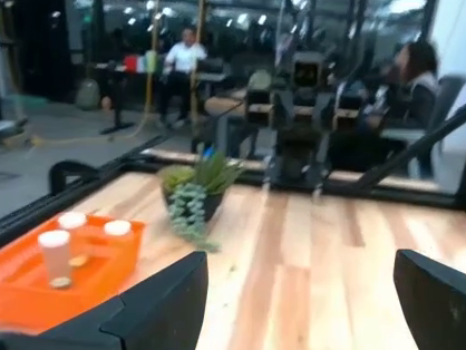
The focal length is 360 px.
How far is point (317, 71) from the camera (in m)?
0.568
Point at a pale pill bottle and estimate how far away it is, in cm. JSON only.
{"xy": [73, 221], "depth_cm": 41.8}
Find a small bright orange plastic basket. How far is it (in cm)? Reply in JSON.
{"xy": [10, 305], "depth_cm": 32.7}
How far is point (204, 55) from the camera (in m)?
3.794
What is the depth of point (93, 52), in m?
3.874
